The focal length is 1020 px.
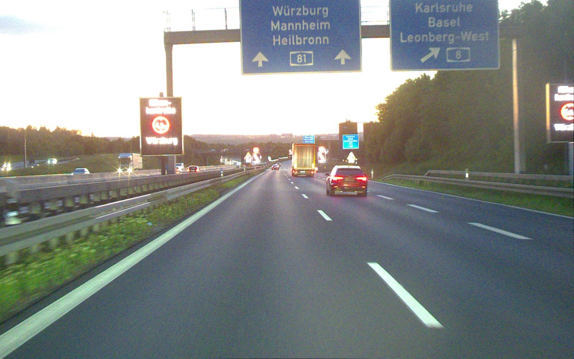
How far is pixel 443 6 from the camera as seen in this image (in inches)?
1829

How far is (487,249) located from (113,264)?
7.04 meters

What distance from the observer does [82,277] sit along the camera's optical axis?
14.0 meters

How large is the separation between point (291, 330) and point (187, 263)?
628 cm

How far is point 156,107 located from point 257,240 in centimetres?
2328

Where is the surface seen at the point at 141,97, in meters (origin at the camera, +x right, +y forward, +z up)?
(-5.98, 42.62, 3.24)

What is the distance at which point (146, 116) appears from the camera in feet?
139

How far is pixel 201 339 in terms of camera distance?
29.3 feet

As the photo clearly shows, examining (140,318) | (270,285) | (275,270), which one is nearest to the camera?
(140,318)

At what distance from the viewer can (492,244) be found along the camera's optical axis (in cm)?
1963

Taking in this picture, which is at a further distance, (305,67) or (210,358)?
(305,67)

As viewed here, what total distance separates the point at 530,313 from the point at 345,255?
22.5 feet

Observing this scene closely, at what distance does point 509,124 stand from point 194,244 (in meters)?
48.5

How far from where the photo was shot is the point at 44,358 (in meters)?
8.08

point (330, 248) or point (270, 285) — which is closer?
point (270, 285)

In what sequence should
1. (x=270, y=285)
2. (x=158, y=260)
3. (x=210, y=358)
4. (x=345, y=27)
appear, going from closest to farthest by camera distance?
(x=210, y=358) < (x=270, y=285) < (x=158, y=260) < (x=345, y=27)

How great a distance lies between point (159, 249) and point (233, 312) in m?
7.81

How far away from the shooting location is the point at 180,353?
8.31 metres

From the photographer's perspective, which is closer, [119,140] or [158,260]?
[158,260]

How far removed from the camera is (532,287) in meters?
12.9

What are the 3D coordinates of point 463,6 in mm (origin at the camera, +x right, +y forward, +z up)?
(8084, 46446, 7638)

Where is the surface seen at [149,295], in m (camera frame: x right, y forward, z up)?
(-1.58, 11.92, -1.39)

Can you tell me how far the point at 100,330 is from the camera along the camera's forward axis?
30.8 ft
